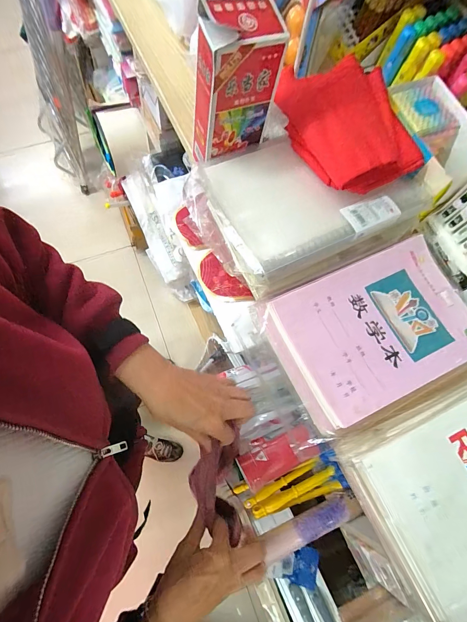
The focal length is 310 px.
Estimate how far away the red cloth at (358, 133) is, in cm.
43.9
